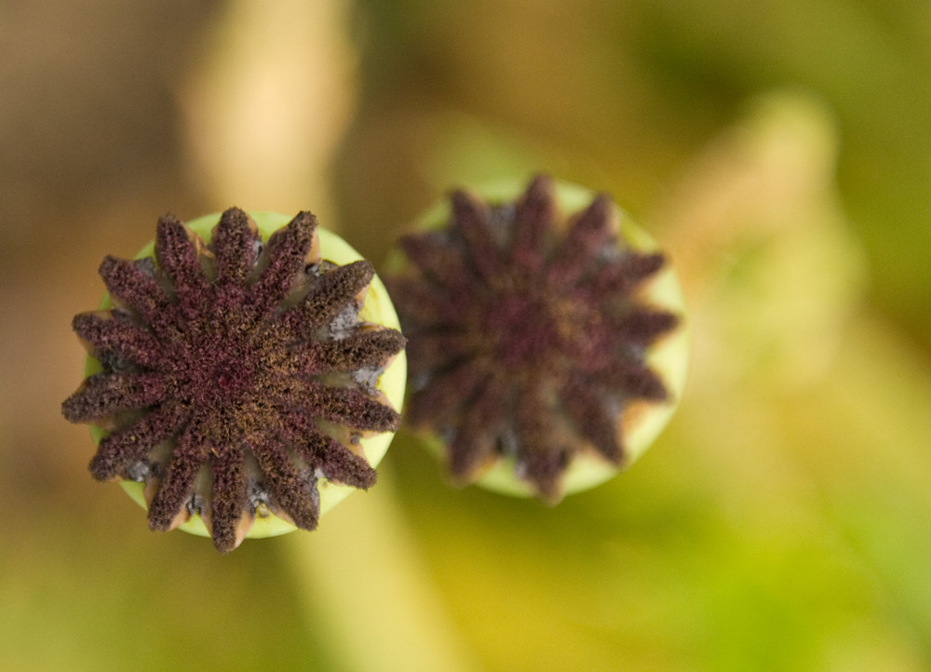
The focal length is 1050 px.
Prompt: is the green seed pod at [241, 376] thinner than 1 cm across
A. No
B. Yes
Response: A.

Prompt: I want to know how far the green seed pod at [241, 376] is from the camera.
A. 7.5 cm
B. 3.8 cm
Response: A.

